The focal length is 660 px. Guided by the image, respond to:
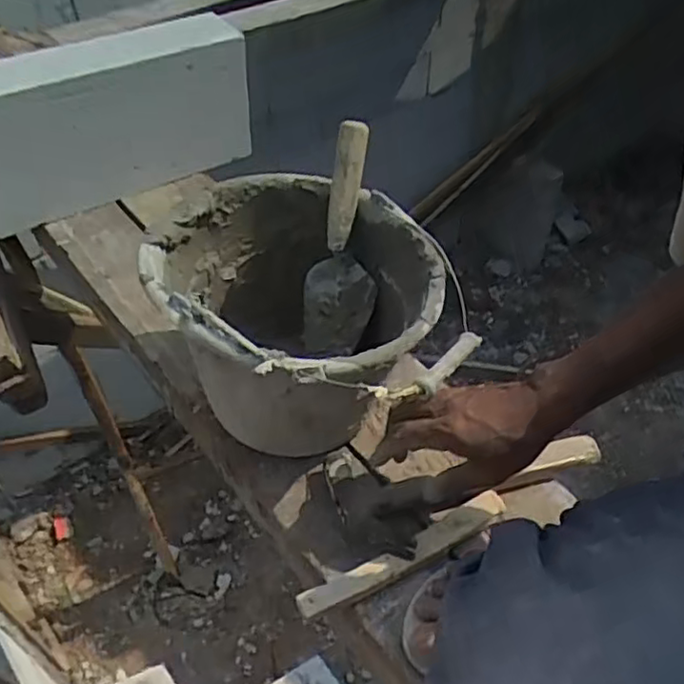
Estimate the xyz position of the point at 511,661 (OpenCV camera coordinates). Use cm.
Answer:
(5.3, 9.9, 20.7)

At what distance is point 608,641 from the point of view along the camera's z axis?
0.643ft

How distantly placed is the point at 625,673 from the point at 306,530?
0.50 metres

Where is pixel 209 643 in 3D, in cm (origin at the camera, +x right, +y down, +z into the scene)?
(-49.6, 112.6, 248.2)

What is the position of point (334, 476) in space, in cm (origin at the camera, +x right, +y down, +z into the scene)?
(-0.7, 13.7, 67.6)

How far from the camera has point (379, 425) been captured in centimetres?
74.9

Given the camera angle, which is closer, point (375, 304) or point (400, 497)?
point (400, 497)

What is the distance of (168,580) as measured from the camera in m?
2.69

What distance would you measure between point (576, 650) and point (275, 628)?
2.56 m

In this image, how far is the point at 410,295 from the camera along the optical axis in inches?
26.93

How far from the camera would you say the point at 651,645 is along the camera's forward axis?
19.4 cm

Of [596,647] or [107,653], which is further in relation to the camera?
[107,653]

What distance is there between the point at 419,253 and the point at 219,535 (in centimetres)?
240.8

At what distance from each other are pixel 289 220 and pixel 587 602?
603mm

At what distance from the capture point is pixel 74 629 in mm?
2582

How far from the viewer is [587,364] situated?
0.56 metres

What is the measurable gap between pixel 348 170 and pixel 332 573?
0.39 meters

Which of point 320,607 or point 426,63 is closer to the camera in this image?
point 320,607

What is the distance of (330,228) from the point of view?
0.69 meters

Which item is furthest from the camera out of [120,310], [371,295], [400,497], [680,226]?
[120,310]

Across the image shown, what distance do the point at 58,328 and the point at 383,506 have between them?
1046 mm

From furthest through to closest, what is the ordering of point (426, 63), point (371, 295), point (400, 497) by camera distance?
point (426, 63), point (371, 295), point (400, 497)

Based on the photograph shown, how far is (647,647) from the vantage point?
0.19 m
